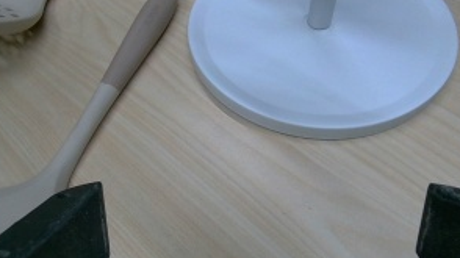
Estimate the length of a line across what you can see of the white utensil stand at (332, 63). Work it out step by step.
Actual size: about 18.9 cm
Opposite edges: (194, 63), (454, 63)
Size in pixels = 454 - 194 = 260 px
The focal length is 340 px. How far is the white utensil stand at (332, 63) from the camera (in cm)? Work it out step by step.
Distance from the camera = focal length * actual size / size in pixels = 340 * 18.9 / 260 = 24.7 cm
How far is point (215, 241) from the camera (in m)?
0.205
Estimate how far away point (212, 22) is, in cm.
27.6
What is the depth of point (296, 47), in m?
0.256
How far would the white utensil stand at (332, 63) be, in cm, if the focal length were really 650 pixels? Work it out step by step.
Distance from the camera = focal length * actual size / size in pixels = 650 * 18.9 / 260 = 47.2 cm
